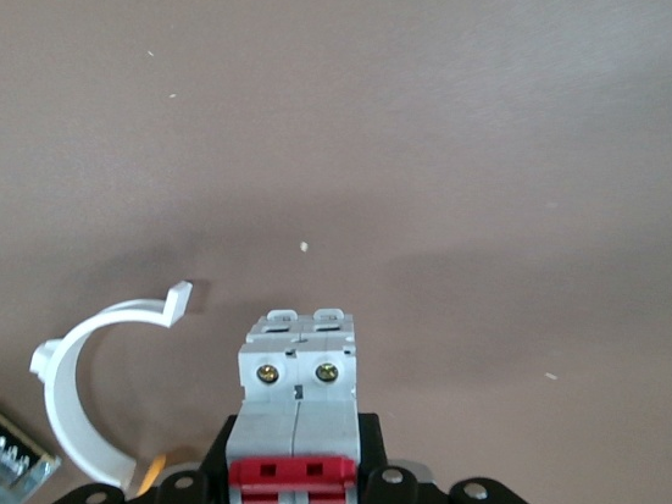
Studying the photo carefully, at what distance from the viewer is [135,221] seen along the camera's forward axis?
0.885 ft

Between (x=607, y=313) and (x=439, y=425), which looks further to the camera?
(x=439, y=425)

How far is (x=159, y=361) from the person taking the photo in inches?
11.32

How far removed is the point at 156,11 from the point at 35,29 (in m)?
0.07

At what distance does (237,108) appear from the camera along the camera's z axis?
253mm

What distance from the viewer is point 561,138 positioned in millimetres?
244

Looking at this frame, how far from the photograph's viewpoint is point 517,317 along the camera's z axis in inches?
10.45

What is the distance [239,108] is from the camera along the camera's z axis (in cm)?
25.3

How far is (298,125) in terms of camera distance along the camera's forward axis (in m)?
0.25

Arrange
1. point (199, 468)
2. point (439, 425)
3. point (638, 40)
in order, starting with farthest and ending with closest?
point (439, 425) → point (638, 40) → point (199, 468)

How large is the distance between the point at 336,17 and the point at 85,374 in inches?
10.10

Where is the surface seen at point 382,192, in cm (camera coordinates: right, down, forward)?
(2.5, -3.2, 25.6)

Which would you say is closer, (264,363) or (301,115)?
(264,363)

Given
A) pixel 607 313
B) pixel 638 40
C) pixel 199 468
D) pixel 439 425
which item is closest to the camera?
pixel 199 468

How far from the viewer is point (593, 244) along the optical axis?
0.25 m

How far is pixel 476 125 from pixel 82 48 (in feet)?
0.70

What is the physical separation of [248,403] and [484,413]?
187mm

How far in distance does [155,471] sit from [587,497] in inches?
10.52

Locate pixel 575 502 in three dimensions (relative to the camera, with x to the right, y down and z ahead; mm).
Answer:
(148, 155, 287)

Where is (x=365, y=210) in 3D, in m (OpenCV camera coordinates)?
(0.016, -0.023, 0.259)

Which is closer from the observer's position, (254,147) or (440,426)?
(254,147)

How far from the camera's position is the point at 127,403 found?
0.29 metres

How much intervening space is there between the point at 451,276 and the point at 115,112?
0.21 meters
